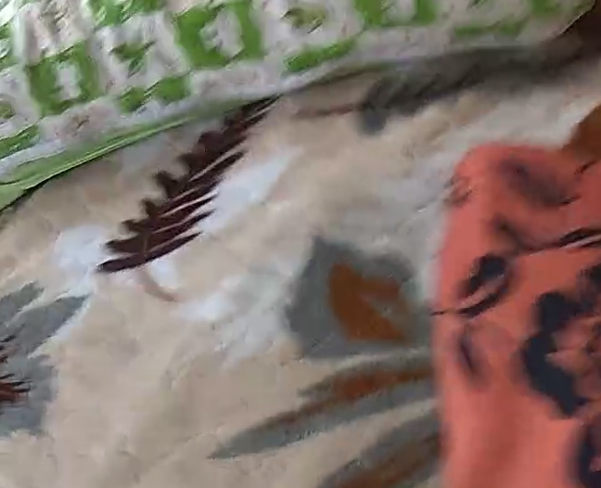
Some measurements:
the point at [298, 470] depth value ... 18.4 cm
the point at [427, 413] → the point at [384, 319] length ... 4.6 cm
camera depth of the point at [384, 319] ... 22.2 cm
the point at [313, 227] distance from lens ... 26.9 cm
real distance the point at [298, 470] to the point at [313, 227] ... 12.0 cm
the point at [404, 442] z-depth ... 18.1 cm
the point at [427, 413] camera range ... 18.7 cm
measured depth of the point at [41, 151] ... 33.5 cm
